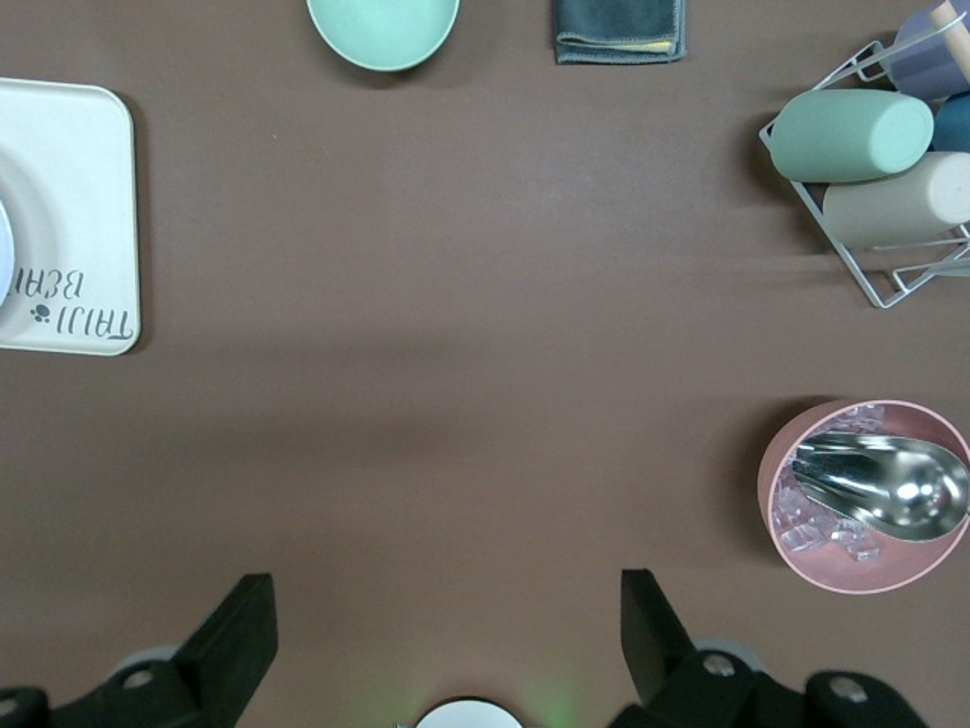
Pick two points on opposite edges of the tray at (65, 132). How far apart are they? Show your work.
True size ≈ 26.7 cm
Opposite edges: (70, 85), (70, 352)
Size in pixels = 352 − 85 = 267 px
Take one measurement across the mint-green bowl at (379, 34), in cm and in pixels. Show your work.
True size ≈ 11.1 cm
Opposite edges: (322, 35), (446, 35)
Size in pixels = 446 − 322 = 124 px
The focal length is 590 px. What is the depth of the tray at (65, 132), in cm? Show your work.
Distance = focal length × true size ÷ size in pixels = 590 × 26.7 ÷ 267 = 59.0 cm
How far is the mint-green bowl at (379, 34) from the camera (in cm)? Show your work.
Distance = focal length × true size ÷ size in pixels = 590 × 11.1 ÷ 124 = 52.8 cm
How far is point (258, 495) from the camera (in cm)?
65.4
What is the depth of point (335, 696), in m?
0.704
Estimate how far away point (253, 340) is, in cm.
62.1
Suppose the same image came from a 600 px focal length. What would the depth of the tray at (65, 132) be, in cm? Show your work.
Distance = focal length × true size ÷ size in pixels = 600 × 26.7 ÷ 267 = 60.0 cm
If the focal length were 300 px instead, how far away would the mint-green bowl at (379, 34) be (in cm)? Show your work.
Distance = focal length × true size ÷ size in pixels = 300 × 11.1 ÷ 124 = 26.9 cm
